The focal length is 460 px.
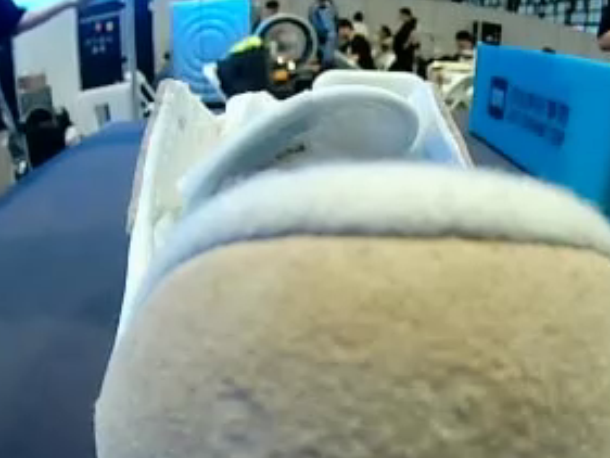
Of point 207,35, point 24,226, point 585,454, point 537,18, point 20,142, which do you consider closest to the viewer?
point 585,454

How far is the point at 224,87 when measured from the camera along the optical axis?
8.620 ft

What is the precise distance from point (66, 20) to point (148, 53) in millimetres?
1052

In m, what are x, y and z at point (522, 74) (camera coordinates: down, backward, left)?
(-0.193, -0.472, -0.240)

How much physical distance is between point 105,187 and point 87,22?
16.272 ft

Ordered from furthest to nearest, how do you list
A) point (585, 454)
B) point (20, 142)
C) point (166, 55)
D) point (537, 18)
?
1. point (537, 18)
2. point (166, 55)
3. point (20, 142)
4. point (585, 454)

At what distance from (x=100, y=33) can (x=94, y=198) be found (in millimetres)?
4943

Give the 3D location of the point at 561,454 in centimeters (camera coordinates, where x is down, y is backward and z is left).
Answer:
(2.5, -4.1, -2.9)

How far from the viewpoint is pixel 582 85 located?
350 mm

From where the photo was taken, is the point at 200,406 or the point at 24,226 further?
the point at 24,226

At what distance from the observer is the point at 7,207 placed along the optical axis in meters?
0.444

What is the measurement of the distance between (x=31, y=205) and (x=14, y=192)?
9.8 cm

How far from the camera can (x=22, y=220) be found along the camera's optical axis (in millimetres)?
393

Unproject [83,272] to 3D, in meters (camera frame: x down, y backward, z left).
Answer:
(0.021, -0.279, 0.148)

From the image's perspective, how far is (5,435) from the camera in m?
0.151

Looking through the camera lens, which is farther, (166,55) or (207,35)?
(166,55)

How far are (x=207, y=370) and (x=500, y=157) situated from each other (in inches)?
21.69

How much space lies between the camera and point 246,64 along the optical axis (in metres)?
2.567

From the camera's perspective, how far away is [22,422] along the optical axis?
0.519 ft

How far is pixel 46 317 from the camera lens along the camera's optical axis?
232mm

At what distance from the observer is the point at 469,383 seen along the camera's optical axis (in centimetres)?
4.3

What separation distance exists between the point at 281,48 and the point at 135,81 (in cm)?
119.6

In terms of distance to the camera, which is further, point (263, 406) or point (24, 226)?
point (24, 226)
